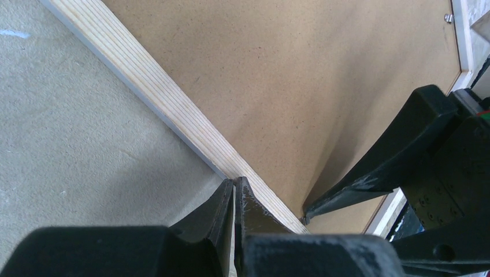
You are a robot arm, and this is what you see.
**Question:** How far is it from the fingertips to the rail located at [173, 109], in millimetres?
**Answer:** From the fingertips, the distance to the rail located at [173, 109] comes to 56 mm.

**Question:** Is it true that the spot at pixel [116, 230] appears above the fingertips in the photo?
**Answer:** No.

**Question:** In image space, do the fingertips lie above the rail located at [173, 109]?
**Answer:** No.

